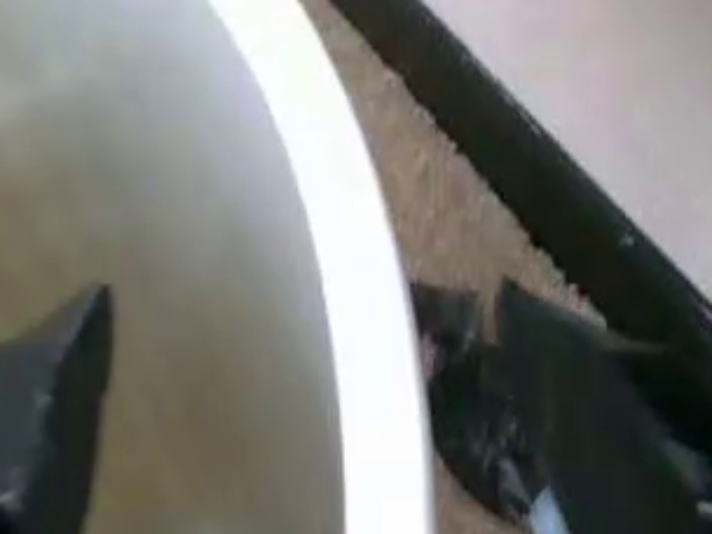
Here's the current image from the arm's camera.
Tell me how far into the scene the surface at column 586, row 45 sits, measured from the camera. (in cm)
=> Around 32.3 cm.
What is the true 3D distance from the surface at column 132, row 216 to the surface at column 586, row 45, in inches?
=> I get 8.4 in.
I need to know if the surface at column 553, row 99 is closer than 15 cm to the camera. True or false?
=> False
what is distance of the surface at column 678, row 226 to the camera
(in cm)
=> 32.4 cm from the camera.
